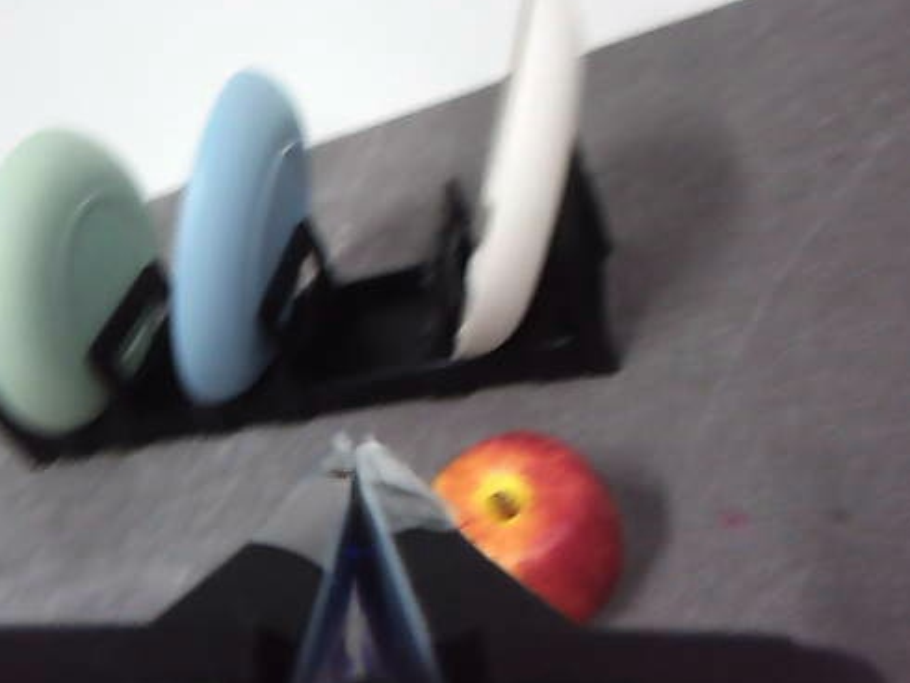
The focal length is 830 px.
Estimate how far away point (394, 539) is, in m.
0.10
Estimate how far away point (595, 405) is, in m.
0.41
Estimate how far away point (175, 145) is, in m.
0.90
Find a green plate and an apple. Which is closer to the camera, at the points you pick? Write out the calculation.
Green plate: pixel (54, 279), depth: about 47.1 cm
Apple: pixel (537, 516), depth: about 29.7 cm
Comparison: 29.7 < 47.1
Answer: apple
